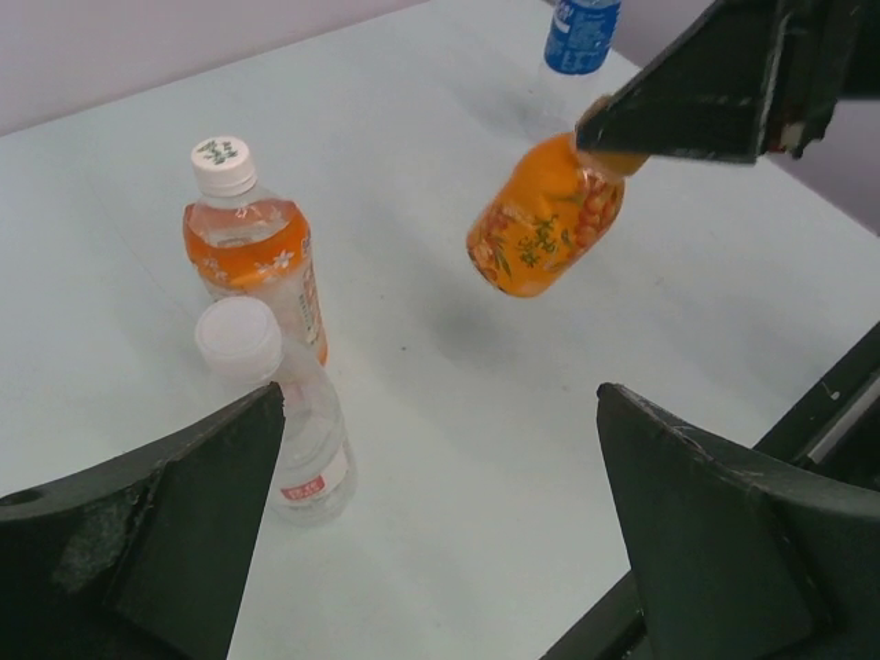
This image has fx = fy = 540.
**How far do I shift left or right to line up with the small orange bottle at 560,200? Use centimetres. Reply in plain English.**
The side-to-side move that centers the gripper on the small orange bottle at 560,200 is 6.3 cm to the right.

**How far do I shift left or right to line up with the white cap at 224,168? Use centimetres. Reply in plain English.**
The side-to-side move that centers the gripper on the white cap at 224,168 is 10.7 cm to the left.

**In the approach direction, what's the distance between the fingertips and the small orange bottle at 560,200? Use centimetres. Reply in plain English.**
The forward offset of the small orange bottle at 560,200 from the gripper's fingertips along the gripper's axis is 15.1 cm.

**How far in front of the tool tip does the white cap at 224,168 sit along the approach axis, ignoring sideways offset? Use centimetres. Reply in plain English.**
In the pointing direction, the distance still to close between the jaws and the white cap at 224,168 is 15.1 cm.

